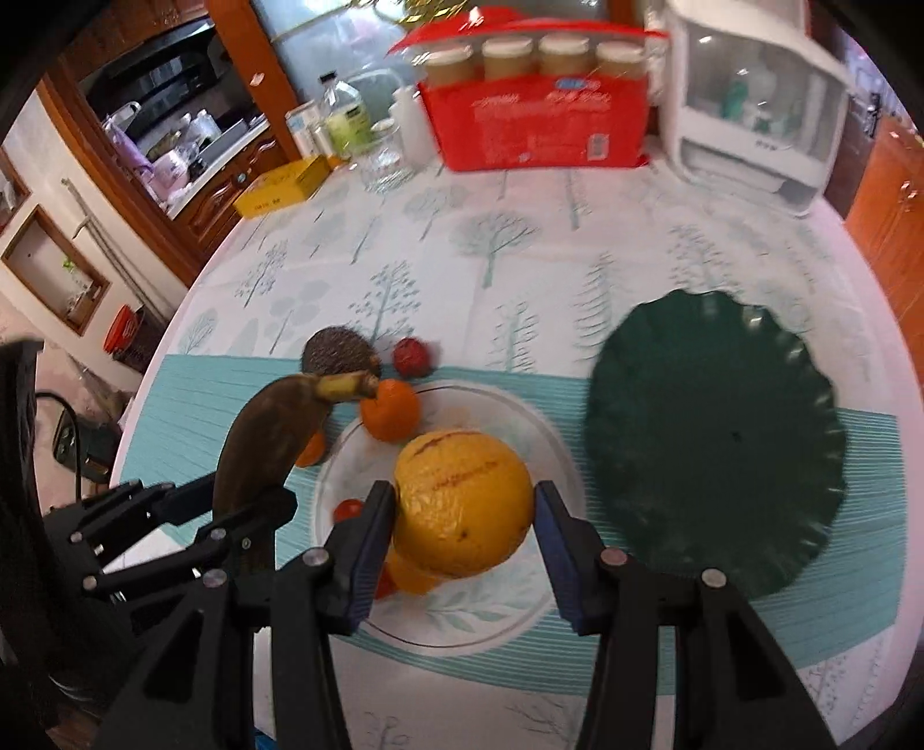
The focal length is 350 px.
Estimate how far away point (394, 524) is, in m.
0.104
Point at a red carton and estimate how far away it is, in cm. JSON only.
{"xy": [537, 127], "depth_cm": 33.7}
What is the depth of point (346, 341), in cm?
25.2
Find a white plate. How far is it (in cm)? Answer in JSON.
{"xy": [520, 606], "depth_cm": 19.8}
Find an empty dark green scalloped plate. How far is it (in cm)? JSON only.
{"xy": [716, 456], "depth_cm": 20.0}
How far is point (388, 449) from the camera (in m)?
0.265
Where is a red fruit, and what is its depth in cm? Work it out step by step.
Location: (412, 356)
Edges: (409, 337), (416, 377)
Apparent size = sqrt((416 - 409)^2 + (377 - 337)^2) = 41 px
Actual size ≈ 3.3 cm
Depth = focal length * actual size / apparent size = 350 * 3.3 / 41 = 28.2 cm
